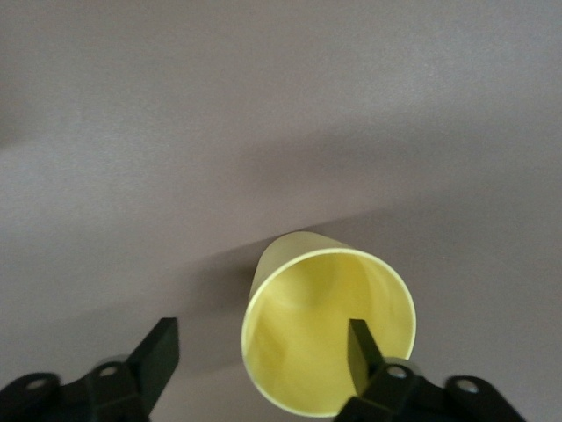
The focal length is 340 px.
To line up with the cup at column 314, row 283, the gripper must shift right.
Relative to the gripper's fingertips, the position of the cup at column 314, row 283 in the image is higher.
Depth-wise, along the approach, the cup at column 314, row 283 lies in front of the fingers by 0.06 m.
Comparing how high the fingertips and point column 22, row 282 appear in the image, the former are lower.
